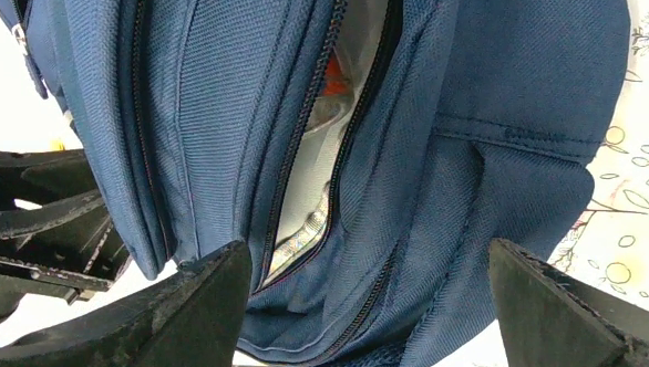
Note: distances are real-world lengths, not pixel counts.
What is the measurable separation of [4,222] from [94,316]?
0.729 ft

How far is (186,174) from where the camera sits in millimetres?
147

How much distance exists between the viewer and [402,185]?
157 mm

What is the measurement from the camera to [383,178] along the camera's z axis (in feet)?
0.507

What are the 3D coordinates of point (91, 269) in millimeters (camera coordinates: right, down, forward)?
(-143, 53, 309)

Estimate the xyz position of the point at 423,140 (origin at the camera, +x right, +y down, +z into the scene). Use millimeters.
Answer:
(32, -14, 152)

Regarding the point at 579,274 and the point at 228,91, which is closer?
the point at 228,91

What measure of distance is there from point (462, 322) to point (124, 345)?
127mm

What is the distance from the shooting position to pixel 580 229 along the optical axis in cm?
18.7

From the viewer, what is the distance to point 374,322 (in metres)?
0.178

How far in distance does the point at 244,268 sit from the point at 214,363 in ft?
0.104

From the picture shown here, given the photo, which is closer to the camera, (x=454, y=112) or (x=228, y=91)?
(x=228, y=91)

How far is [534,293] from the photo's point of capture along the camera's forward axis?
0.102 metres

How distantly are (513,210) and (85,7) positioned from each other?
0.141 metres

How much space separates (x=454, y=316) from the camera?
0.556 ft

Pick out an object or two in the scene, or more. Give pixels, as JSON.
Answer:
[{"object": "zipper there gapes", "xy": [336, 129]}]

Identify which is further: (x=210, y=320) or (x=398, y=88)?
(x=398, y=88)

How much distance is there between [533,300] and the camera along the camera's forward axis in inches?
4.04
